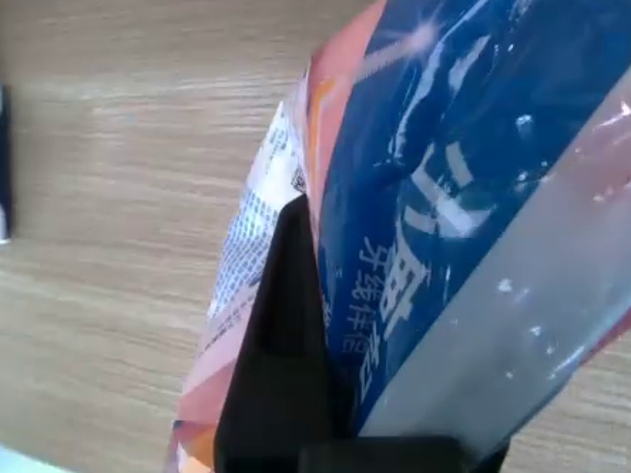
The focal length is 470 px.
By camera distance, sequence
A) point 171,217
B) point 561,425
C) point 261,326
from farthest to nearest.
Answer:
1. point 171,217
2. point 561,425
3. point 261,326

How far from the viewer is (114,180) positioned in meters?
0.288

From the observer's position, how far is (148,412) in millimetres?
288

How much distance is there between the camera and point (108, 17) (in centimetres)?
28.5

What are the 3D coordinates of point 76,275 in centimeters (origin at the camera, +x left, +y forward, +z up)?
(16.1, 30.3, -2.6)

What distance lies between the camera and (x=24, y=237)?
0.318m

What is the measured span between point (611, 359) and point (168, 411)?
0.777 ft

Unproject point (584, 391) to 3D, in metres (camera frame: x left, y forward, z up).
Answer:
(-0.117, 0.210, -0.068)

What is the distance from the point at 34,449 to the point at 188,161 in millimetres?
249

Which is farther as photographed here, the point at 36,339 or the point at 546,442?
the point at 36,339

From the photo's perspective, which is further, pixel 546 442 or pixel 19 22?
pixel 19 22

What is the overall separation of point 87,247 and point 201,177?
0.325 feet

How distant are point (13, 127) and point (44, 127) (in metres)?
0.030

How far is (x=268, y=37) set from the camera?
0.815 ft

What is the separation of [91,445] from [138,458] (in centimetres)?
4.1

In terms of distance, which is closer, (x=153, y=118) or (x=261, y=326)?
(x=261, y=326)

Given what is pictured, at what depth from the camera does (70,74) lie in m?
0.297

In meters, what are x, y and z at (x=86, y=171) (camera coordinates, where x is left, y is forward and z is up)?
(0.150, 0.295, 0.043)

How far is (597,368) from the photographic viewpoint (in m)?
0.208

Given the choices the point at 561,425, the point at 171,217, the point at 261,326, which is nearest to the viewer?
the point at 261,326

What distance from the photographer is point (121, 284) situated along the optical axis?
29.0cm

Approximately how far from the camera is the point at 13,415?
33.3 cm

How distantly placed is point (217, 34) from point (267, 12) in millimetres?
32
